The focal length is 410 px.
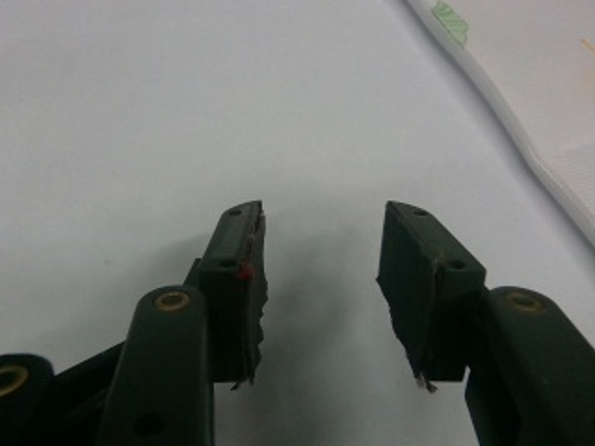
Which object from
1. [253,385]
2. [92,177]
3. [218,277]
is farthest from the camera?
[92,177]

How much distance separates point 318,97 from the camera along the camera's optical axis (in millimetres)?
159

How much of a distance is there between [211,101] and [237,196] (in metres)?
0.043

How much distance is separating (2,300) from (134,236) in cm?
4.1

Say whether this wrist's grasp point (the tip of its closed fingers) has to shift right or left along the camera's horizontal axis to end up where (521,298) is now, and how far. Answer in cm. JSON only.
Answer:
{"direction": "right", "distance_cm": 3.2}

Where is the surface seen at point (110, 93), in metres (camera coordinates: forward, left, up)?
(0.152, 0.072, 0.050)

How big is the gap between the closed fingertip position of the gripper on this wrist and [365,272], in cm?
2.6

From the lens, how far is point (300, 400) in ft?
0.362

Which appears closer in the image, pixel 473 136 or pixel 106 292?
pixel 106 292

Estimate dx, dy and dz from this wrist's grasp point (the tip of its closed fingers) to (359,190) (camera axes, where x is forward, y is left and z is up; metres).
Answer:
(0.030, -0.015, 0.013)

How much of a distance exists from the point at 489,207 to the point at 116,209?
12.8 cm

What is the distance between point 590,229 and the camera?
5.55 inches

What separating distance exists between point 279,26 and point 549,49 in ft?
0.394

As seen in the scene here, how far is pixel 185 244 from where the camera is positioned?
0.419 feet

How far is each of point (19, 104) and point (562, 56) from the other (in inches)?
8.85

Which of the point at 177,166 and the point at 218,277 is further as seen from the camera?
the point at 177,166

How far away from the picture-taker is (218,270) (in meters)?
0.073

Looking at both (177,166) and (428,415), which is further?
(177,166)

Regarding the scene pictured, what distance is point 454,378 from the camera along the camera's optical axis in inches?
3.06

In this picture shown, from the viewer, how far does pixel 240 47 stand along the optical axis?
0.168 m

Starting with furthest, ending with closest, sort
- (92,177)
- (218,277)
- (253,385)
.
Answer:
(92,177) > (253,385) > (218,277)

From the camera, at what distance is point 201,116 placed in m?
0.151

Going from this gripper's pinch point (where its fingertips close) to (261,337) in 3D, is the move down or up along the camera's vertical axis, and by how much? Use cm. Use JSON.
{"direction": "down", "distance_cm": 3.1}

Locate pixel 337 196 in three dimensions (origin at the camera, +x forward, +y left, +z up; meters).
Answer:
(0.140, -0.014, 0.009)

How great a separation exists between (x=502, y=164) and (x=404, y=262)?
0.090 metres

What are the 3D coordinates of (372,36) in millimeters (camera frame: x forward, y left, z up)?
(177, -33, 82)

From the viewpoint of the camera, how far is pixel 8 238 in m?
0.124
